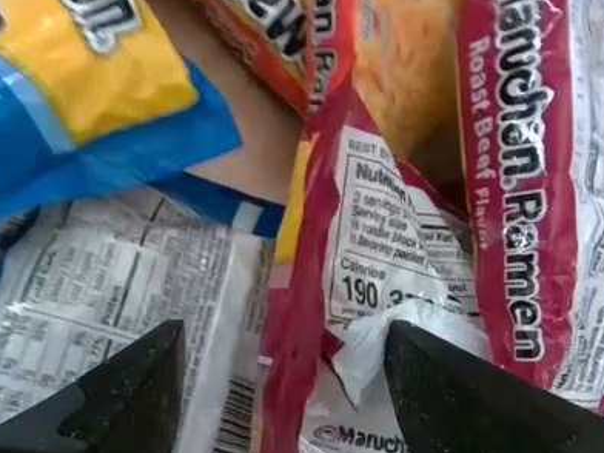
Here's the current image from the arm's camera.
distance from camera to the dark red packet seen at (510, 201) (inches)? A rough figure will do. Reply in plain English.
Estimated at 5 inches.
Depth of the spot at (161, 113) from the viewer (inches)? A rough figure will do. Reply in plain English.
Roughly 5 inches.
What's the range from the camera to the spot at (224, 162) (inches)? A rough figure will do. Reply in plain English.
7 inches.
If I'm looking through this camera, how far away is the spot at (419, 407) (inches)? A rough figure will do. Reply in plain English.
Depth: 4 inches.
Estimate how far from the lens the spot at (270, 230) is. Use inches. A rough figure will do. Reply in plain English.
It's roughly 6 inches from the lens.
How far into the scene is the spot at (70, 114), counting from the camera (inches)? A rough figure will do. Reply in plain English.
The spot at (70, 114) sits about 4 inches away.
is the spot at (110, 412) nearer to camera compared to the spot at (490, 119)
Yes
